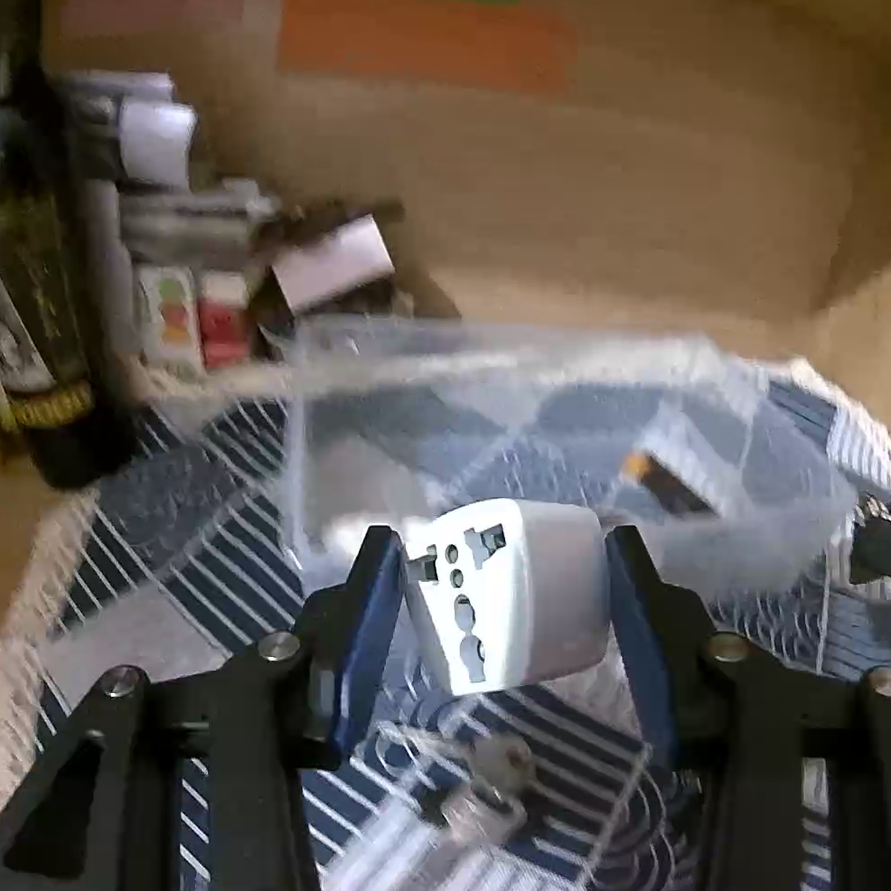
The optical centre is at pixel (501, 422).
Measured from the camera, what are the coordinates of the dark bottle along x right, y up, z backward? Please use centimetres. -21.1, 2.8, -19.8
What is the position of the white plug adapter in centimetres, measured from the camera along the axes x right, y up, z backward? 0.1, -3.1, -9.3
